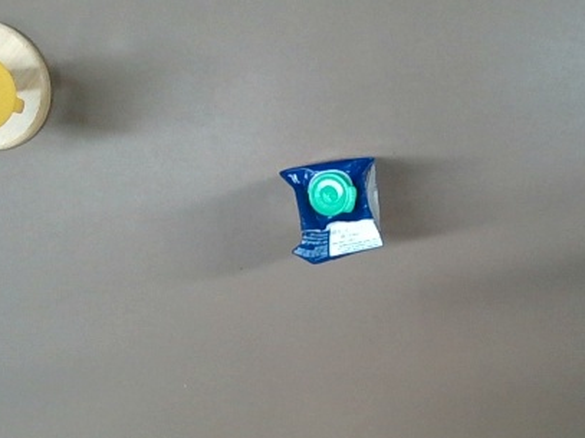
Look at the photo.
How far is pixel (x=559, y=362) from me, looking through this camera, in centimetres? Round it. 59 cm.
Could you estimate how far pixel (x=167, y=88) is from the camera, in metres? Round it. 0.61 m.
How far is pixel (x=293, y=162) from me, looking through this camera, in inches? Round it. 24 in.
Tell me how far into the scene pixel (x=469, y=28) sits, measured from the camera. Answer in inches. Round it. 22 in.
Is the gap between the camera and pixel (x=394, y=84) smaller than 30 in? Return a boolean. True
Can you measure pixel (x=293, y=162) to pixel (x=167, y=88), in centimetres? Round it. 15 cm.
